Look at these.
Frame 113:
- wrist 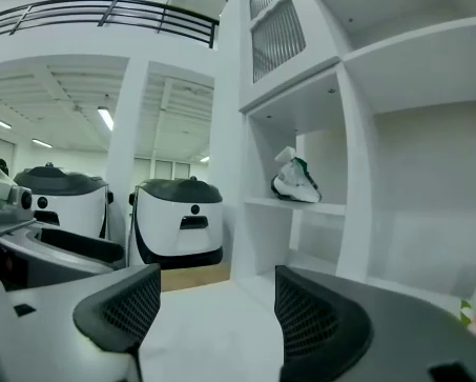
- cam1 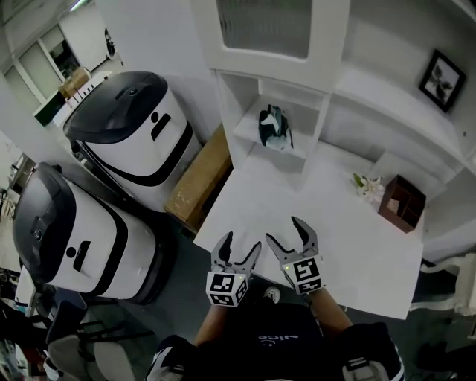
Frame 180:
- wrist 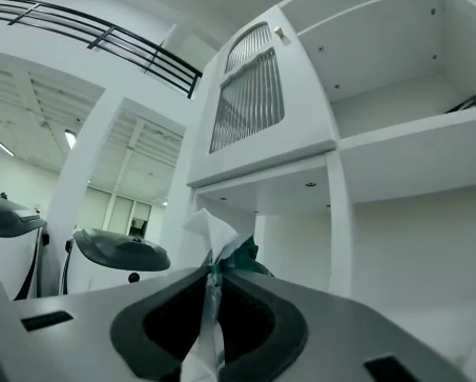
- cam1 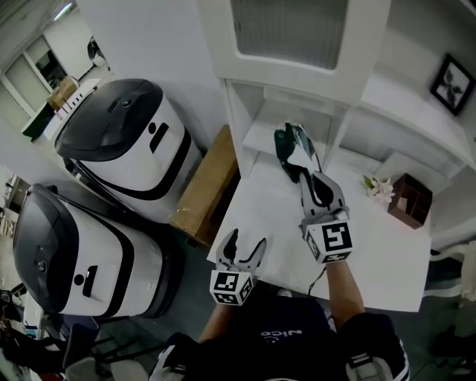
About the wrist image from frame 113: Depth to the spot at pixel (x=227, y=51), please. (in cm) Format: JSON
{"estimate_cm": 130.7}
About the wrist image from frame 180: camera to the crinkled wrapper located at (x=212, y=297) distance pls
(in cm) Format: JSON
{"estimate_cm": 9.5}
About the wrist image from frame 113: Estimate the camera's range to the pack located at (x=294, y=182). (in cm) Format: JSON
{"estimate_cm": 27.5}
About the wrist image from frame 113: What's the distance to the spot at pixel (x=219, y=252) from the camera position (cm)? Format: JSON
{"estimate_cm": 94.9}
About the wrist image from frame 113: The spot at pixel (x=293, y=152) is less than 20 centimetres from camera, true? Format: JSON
{"estimate": false}
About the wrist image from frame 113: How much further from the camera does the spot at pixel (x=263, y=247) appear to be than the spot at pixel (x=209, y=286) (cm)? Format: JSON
{"estimate_cm": 8.5}
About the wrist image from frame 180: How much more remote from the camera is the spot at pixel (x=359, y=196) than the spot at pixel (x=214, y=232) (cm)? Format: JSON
{"estimate_cm": 18.2}
